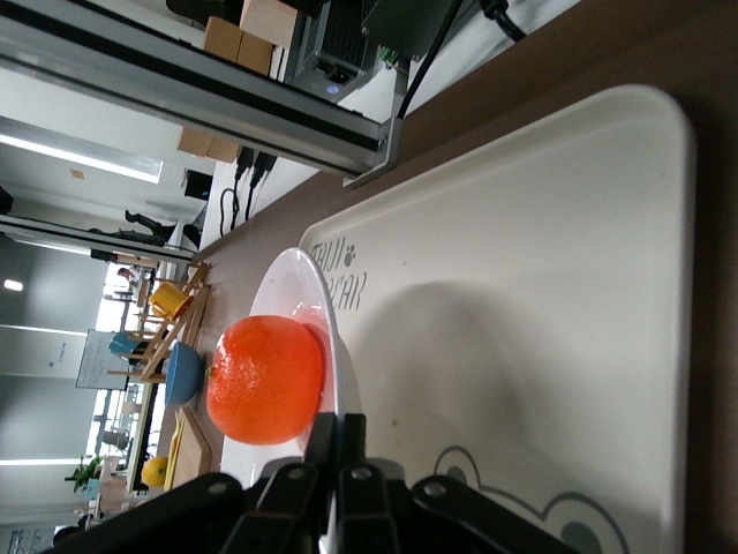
the orange seen at (x=265, y=386) est. width: 5.9 centimetres.
est. distance the plate seen at (x=293, y=291) to the wooden cutting board seen at (x=193, y=455): 63.5 centimetres.
the wooden cutting board seen at (x=193, y=455) depth value: 76.3 centimetres.
